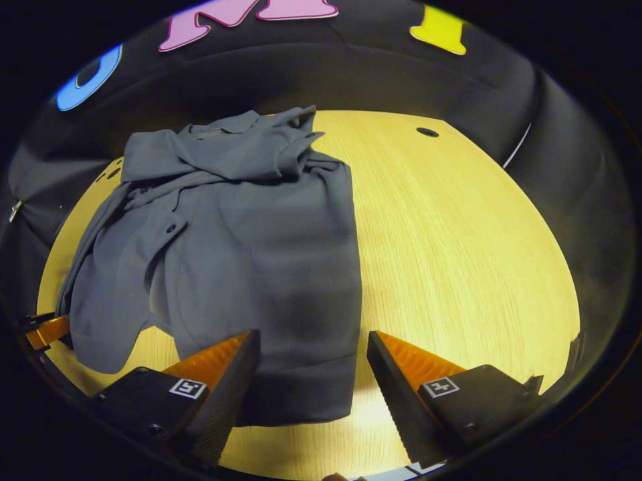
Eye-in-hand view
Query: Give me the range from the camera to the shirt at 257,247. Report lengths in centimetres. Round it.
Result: 20cm
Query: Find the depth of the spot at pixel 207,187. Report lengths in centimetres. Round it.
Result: 27cm
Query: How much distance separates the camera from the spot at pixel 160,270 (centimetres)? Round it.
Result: 18cm
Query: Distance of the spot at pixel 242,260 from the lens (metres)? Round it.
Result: 0.19m
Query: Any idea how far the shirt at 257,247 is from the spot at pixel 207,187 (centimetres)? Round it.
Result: 15cm
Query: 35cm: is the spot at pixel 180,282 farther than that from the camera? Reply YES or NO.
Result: NO
